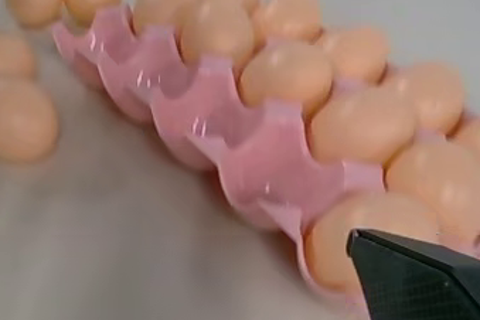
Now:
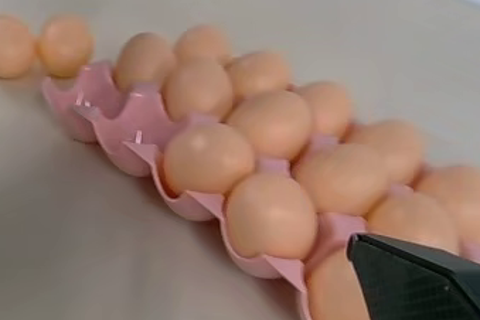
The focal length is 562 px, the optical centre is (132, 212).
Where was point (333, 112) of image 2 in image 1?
[364, 56]
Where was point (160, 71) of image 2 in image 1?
[178, 14]
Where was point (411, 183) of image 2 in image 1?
[447, 131]
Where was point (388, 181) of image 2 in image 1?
[416, 130]
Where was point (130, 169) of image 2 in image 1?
[135, 115]
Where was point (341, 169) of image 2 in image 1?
[362, 115]
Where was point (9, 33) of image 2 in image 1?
out of view
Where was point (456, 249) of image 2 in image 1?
out of view
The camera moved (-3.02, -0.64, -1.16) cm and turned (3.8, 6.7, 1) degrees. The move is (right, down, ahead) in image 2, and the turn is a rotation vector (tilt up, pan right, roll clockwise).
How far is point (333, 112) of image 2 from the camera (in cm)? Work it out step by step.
In image 1: (364, 56)
Lens distortion: small
Corrected for the turn = (364, 56) rotated by (-3.8, -6.7, -1) degrees = (285, 98)
Shift in x = 285 - 333 = -48 px
Pixels from centre = 285 - 132 = 153 px
Depth = (focal length × move right - pixels from centre × move ahead) / shift = (562 × (-3.02) - 153 × (-1.16)) / (-48) = (-1697.24 - (-177.48)) / (-48) = -1519.76 / (-48) = 31.7 cm
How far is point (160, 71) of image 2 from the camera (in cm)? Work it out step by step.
In image 1: (178, 14)
Lens distortion: small
Corrected for the turn = (178, 14) rotated by (-3.8, -6.7, -1) degrees = (109, 55)
Shift in x = 109 - 160 = -51 px
Pixels from centre = 109 - 132 = -23 px
Depth = (focal length × move right - pixels from centre × move ahead) / shift = (562 × (-3.02) - (-23) × (-1.16)) / (-51) = (-1697.24 - 26.68) / (-51) = -1723.92 / (-51) = 33.8 cm
